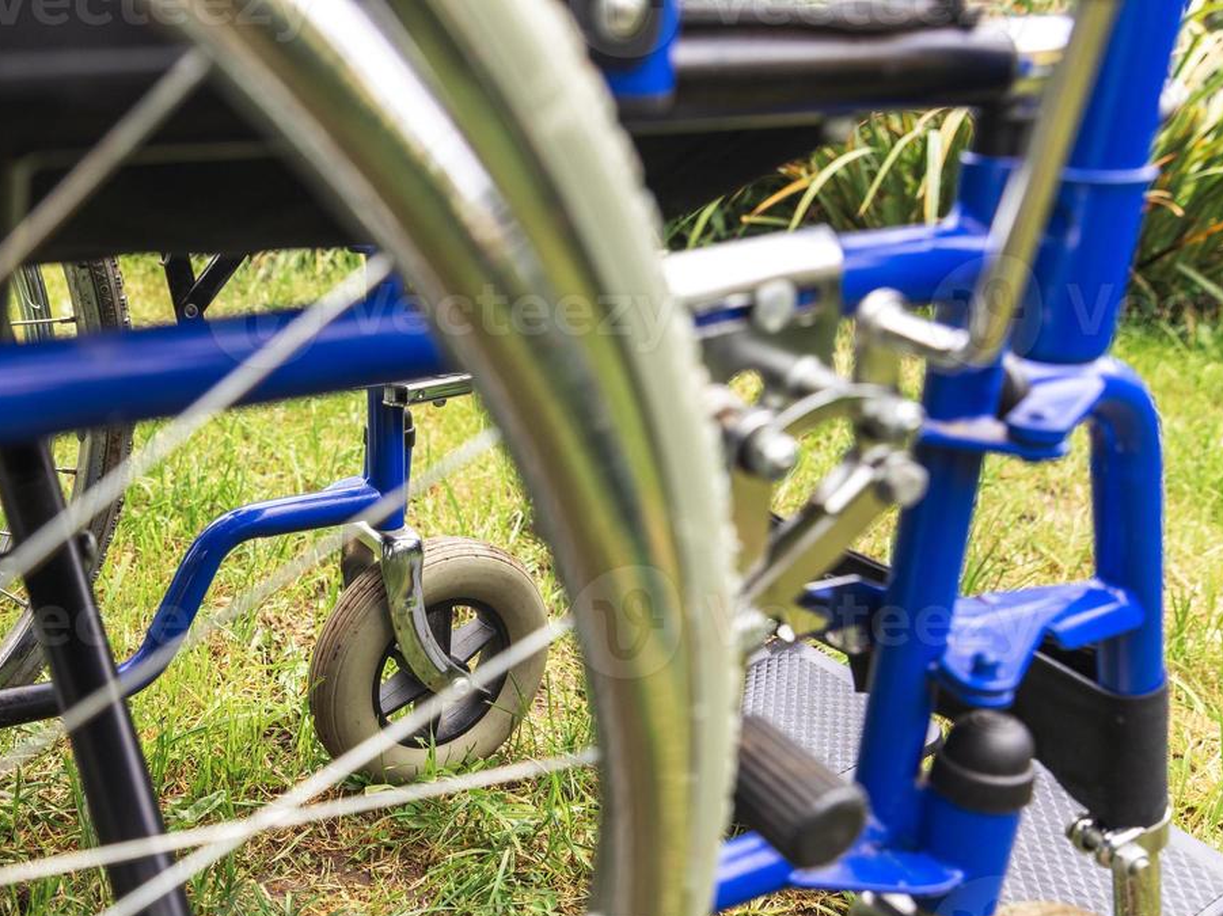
[request] From the camera, how far is the rubber handle cap at pixel (x=794, y=798)? Spell it out.
[reply] Seventy-six centimetres
